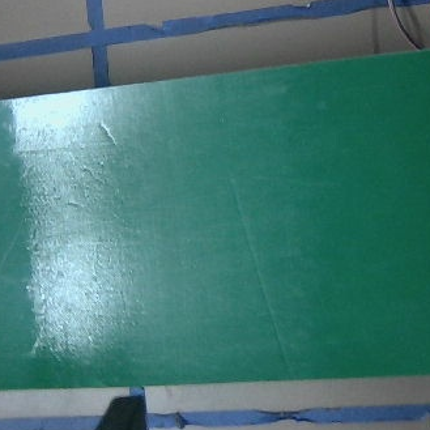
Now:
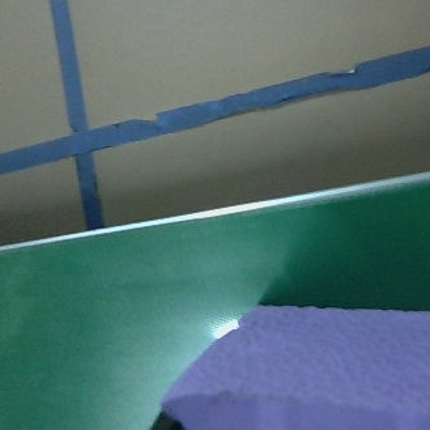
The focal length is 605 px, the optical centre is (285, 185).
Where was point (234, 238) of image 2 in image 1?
[246, 89]
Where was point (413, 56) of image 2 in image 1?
[349, 0]
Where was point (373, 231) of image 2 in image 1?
[332, 87]
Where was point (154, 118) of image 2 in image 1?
[160, 24]
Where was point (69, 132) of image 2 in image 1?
[88, 29]
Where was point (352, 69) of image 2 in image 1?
[308, 4]
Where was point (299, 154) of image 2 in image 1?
[267, 59]
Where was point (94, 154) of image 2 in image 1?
[108, 47]
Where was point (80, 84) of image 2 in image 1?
out of view
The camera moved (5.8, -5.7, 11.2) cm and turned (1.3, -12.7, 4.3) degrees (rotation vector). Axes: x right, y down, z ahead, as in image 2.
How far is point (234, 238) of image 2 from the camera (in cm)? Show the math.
In image 1: (246, 89)
Lens distortion: small
With the camera's turn undone = (246, 89) rotated by (-1.3, 12.7, -4.3) degrees = (374, 100)
Disparity in x = 374 - 234 = 140 px
Pixels from centre = 374 - 285 = 89 px
Depth = (focal length × move right - pixels from centre × move ahead) / disparity = (605 × 5.8 - 89 × 11.2) / 140 = (3509 - 996.8) / 140 = 2512.2 / 140 = 17.9 cm
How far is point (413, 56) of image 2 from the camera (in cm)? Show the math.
In image 1: (349, 0)
Lens distortion: small
With the camera's turn undone = (349, 0) rotated by (-1.3, 12.7, -4.3) degrees = (475, -3)
Disparity in x = 475 - 413 = 62 px
Pixels from centre = 475 - 285 = 190 px
Depth = (focal length × move right - pixels from centre × move ahead) / disparity = (605 × 5.8 - 190 × 11.2) / 62 = (3509 - 2128) / 62 = 1381 / 62 = 22.3 cm
